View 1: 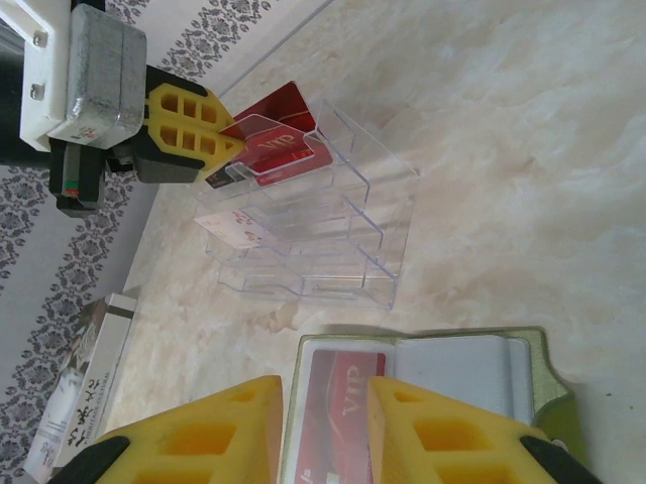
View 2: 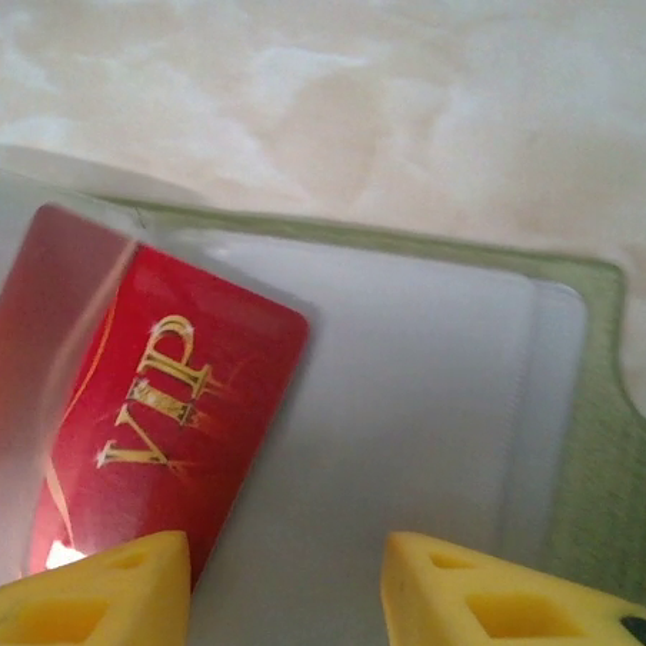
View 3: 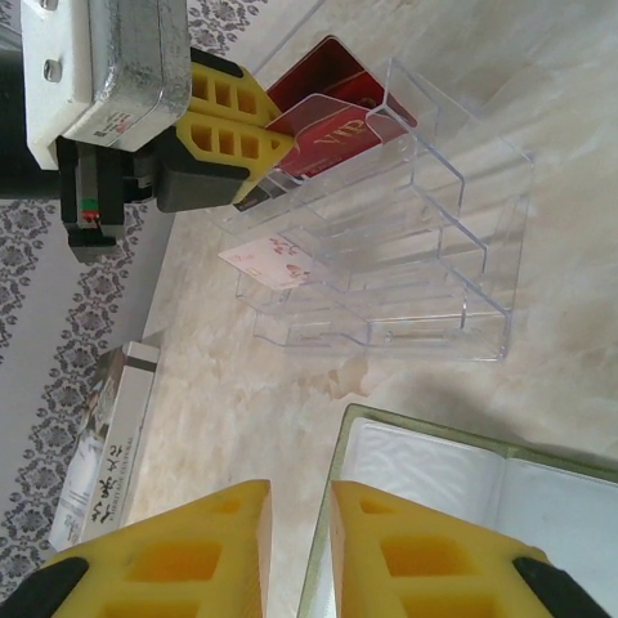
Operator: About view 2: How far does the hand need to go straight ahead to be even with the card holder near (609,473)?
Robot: 0.7 centimetres
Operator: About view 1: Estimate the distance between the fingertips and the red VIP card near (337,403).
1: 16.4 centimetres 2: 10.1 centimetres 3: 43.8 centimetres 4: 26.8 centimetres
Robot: 1: 16.4 centimetres
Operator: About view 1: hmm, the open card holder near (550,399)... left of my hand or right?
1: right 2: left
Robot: 1: right
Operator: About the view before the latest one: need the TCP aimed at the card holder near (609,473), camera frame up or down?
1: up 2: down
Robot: 1: up
